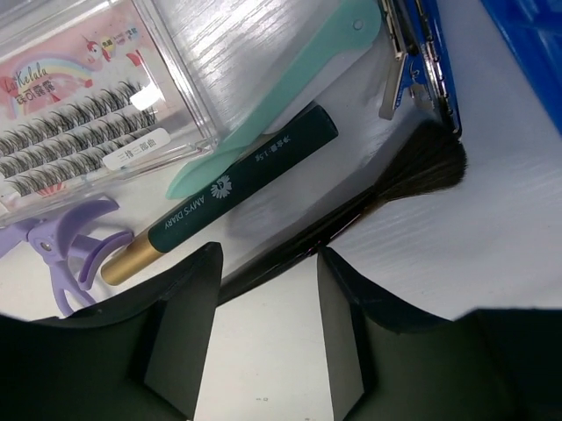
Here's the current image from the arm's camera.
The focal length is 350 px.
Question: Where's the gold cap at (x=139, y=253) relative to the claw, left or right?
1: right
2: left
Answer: 2: left

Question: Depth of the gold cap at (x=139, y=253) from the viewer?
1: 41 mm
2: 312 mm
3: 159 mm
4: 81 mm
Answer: 3: 159 mm

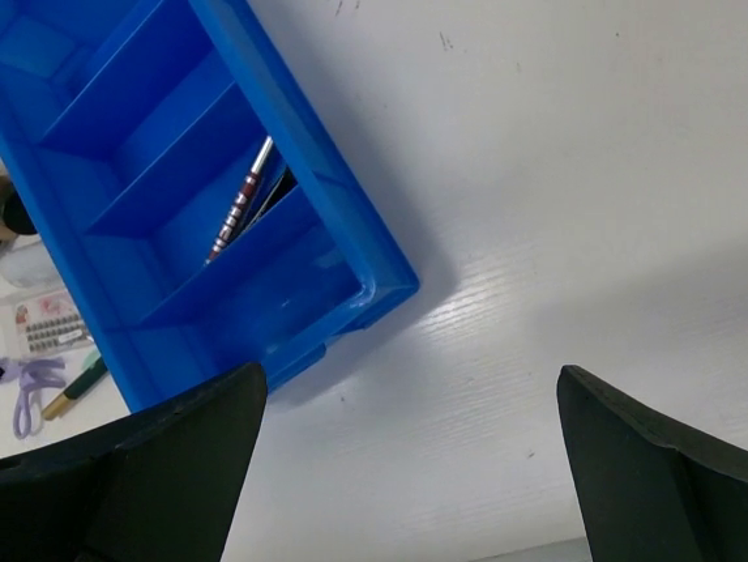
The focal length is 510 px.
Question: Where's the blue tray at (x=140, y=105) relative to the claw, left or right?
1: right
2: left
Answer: 2: left

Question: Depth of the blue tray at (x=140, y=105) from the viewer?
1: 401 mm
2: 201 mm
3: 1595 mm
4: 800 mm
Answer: 1: 401 mm

